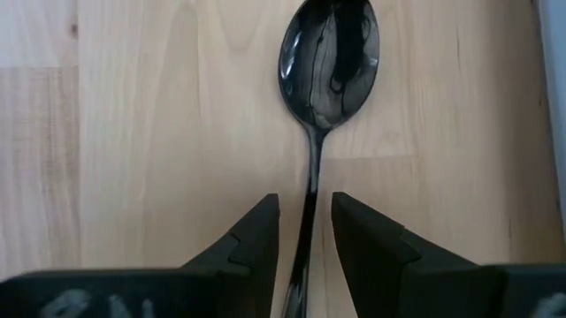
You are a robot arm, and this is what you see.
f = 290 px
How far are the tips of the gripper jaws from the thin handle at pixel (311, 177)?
From the fingertips, the distance to the thin handle at pixel (311, 177) comes to 13 mm.
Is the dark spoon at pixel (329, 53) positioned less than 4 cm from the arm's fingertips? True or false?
False.
